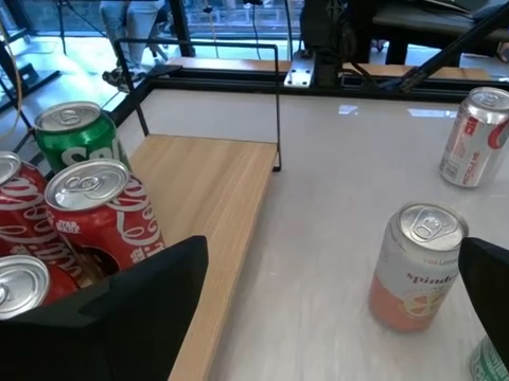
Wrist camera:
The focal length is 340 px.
to bring the silver can near 489,111 to the red can near 102,216, closer to camera or farther from camera?
Answer:
Closer.
In image coordinates, must the silver can near 489,111 move up or down to reach the red can near 102,216?
Answer:
Down.
Given a maximum jaw aperture of 0.1 m, is the silver can near 489,111 too wide to be grasped between the jaws? Answer yes or no.
Answer:
No.
In this image, would the green can near 76,135 be right or left of the silver can near 489,111?
Answer:
Left.
To get to the silver can near 489,111 in this view, which way must the red can near 102,216 slide, left or right?
Answer:
Right.
The green can near 76,135 doesn't move. Which direction in the frame, up or down, does the red can near 102,216 have to travel to reach it?
Answer:
Up.
